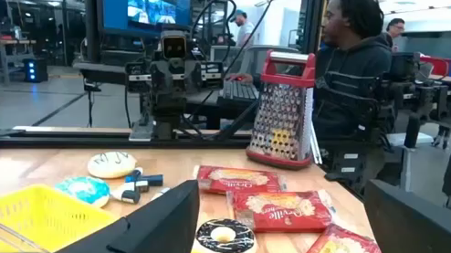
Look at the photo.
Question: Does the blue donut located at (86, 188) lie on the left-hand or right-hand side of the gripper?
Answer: left

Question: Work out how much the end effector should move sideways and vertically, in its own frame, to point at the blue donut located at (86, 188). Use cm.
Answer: left: 26.6 centimeters; down: 16.8 centimeters

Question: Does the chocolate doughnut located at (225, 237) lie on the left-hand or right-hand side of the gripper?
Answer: left

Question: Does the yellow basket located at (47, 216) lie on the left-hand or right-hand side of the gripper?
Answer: left

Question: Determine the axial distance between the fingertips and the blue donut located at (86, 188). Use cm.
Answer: 29.6 centimeters

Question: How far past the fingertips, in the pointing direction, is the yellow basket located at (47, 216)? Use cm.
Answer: 22.6 centimeters

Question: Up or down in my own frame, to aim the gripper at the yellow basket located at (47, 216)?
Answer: down

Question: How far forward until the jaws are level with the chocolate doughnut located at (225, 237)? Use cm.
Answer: 20.5 centimeters

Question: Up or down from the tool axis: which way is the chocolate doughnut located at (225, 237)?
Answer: down

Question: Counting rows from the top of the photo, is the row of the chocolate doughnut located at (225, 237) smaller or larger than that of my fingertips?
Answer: larger

